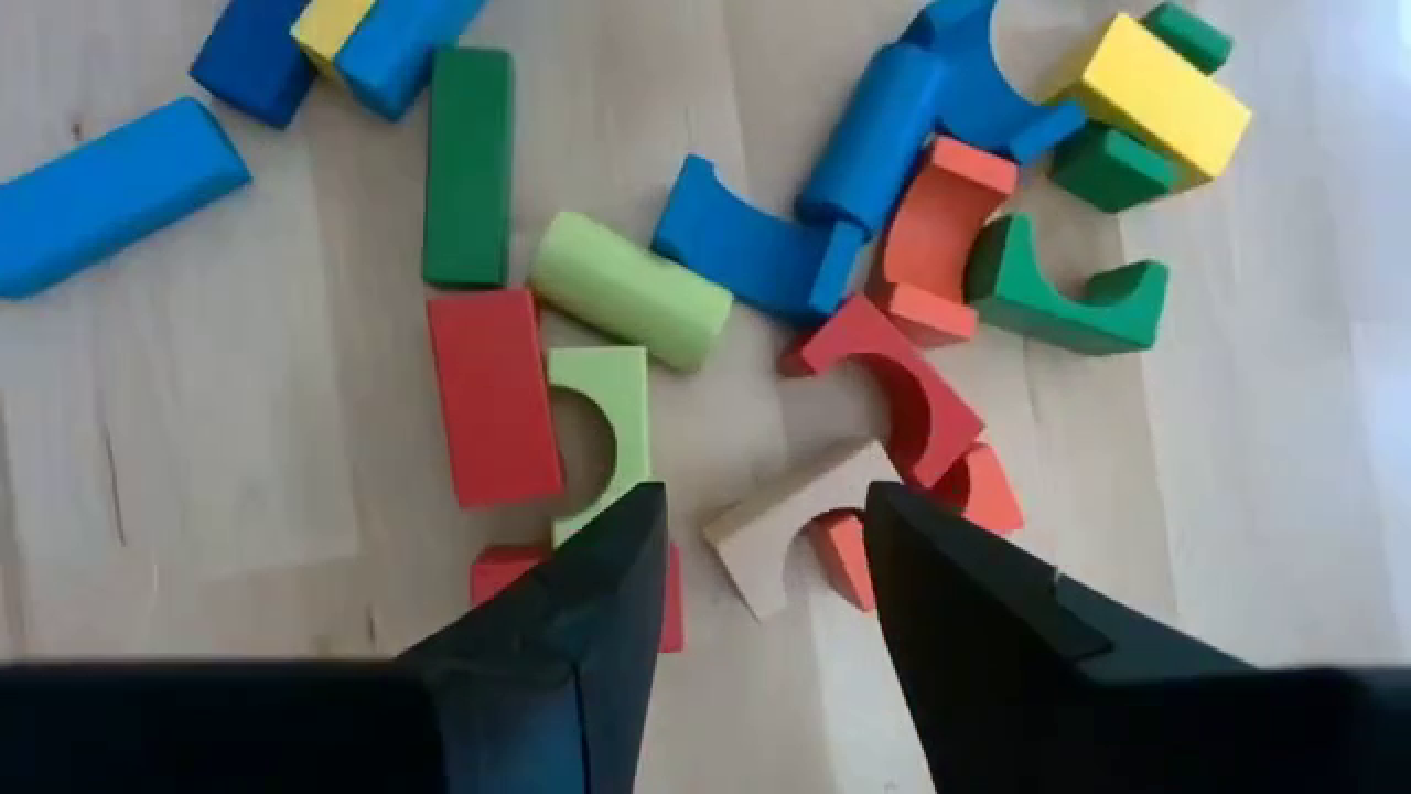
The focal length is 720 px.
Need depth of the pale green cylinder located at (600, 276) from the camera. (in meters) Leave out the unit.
0.212
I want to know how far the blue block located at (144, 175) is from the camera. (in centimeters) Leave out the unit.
20.5
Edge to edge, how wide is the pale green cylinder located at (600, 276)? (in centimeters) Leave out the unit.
2.8
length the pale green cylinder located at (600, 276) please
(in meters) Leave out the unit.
0.059
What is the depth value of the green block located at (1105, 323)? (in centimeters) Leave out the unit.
23.3
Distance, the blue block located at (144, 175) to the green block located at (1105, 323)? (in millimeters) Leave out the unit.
298
